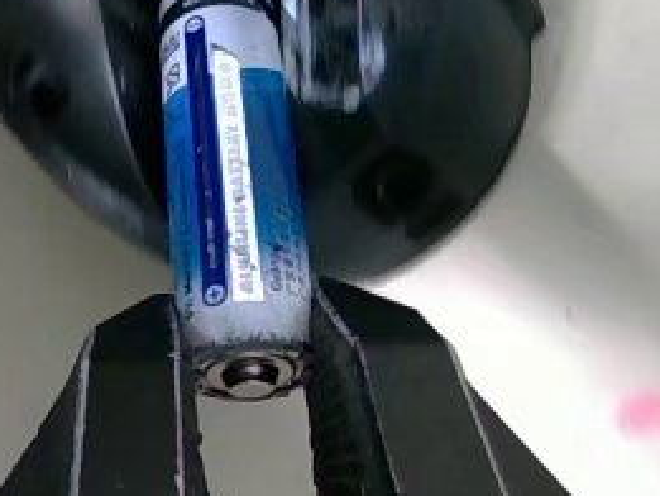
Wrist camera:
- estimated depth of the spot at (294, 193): 0.104 meters.
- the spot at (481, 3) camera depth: 0.116 meters.
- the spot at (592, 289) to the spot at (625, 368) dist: 0.010 meters.
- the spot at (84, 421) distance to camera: 0.072 meters.
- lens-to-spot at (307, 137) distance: 0.115 meters.
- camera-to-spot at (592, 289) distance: 0.130 meters.
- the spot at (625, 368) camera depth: 0.130 meters.
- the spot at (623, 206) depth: 0.130 meters.
